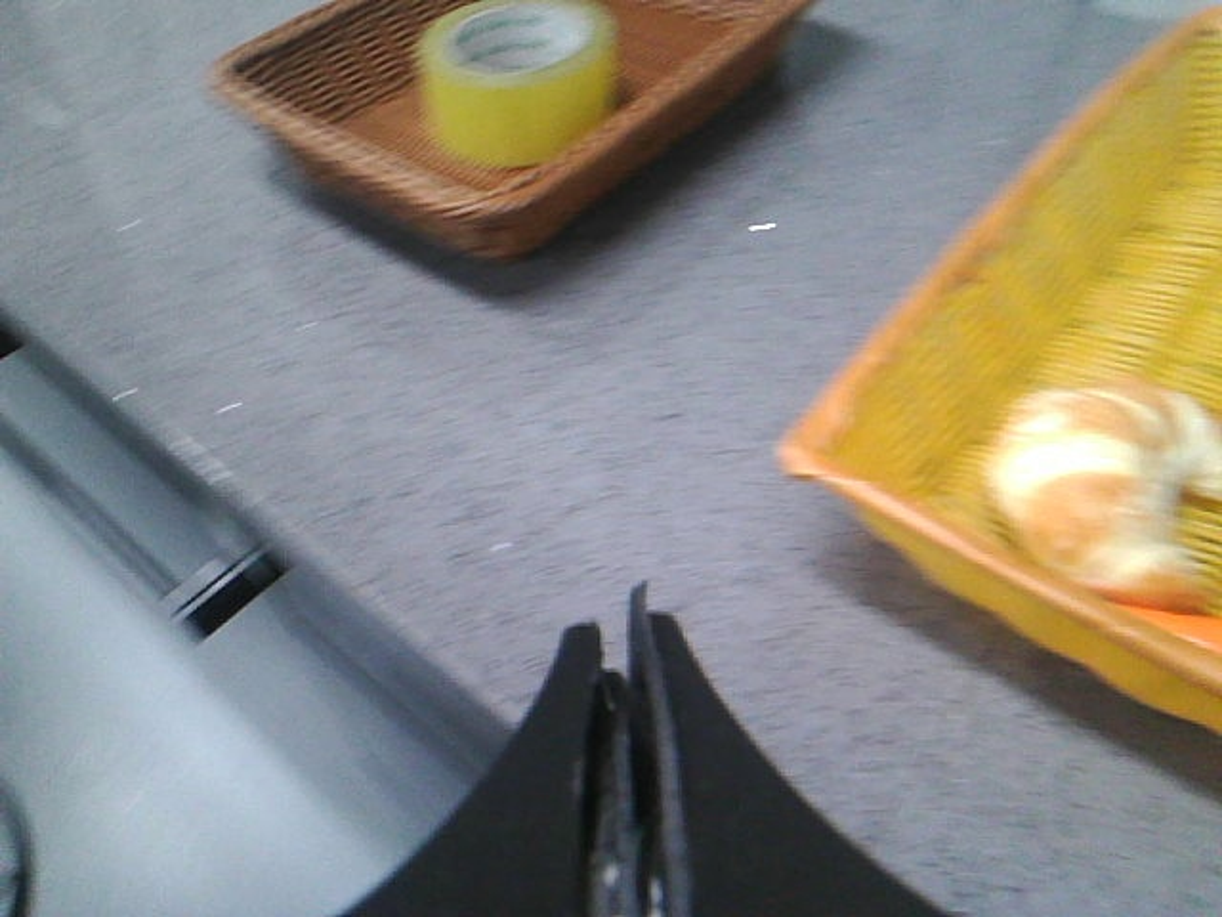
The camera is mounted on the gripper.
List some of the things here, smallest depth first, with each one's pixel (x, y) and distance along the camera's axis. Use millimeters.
- yellow basket: [1102, 258], 459 mm
- yellow tape roll: [506, 83], 506 mm
- brown wicker basket: [335, 83], 586 mm

